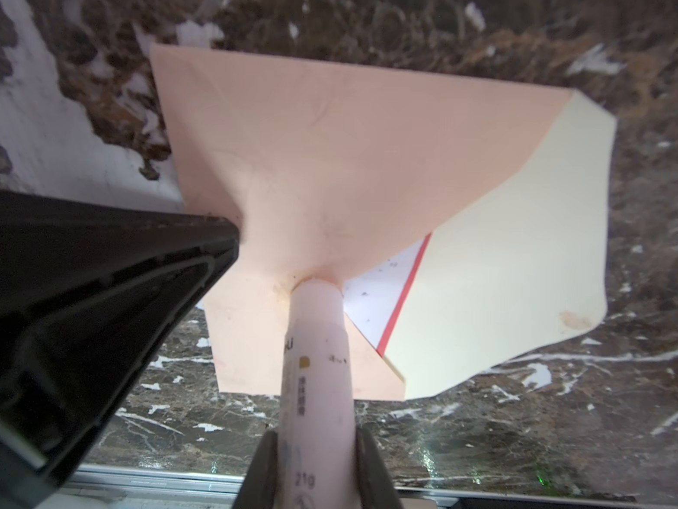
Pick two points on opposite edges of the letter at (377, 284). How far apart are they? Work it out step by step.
Real size ~ 2.3 cm
Opposite edges: (358, 276), (406, 296)
Size in pixels = sqrt((406 - 358)**2 + (296 - 276)**2) = 52 px
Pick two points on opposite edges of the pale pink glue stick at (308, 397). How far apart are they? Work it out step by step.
Real size ~ 2.3 cm
Opposite edges: (280, 399), (352, 394)
Size in pixels = sqrt((352 - 280)**2 + (399 - 394)**2) = 72 px
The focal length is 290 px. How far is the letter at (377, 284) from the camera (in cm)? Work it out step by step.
Depth = focal length * real size / size in pixels = 290 * 2.3 / 52 = 12.8 cm
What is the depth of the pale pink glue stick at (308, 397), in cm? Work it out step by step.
Depth = focal length * real size / size in pixels = 290 * 2.3 / 72 = 9.3 cm
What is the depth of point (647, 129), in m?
0.09
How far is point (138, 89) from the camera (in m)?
0.08
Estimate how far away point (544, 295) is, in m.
0.13
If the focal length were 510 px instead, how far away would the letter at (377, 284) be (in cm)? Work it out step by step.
Depth = focal length * real size / size in pixels = 510 * 2.3 / 52 = 22.6 cm
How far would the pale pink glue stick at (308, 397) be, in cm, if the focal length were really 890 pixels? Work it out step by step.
Depth = focal length * real size / size in pixels = 890 * 2.3 / 72 = 28.4 cm
